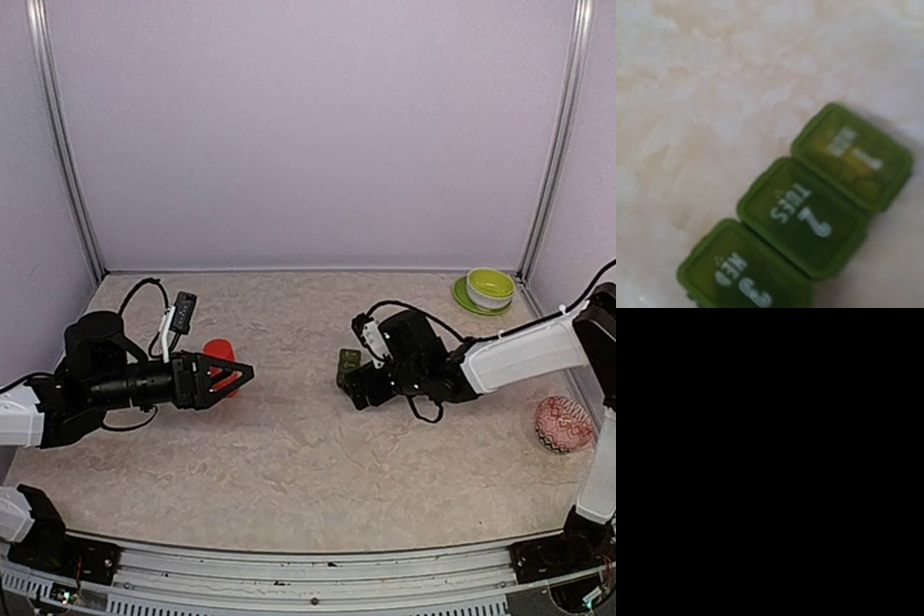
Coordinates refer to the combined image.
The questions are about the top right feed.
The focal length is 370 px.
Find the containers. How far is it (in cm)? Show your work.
Location: (798, 226)
Opposite edges: (757, 180), (851, 255)
Apparent size = √((851 − 757)² + (255 − 180)²) = 120 px
True size ≈ 4.1 cm
Distance = focal length × true size / apparent size = 370 × 4.1 / 120 = 12.6 cm
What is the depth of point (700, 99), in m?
0.169
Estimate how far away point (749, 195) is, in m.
0.126
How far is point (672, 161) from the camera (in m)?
0.158
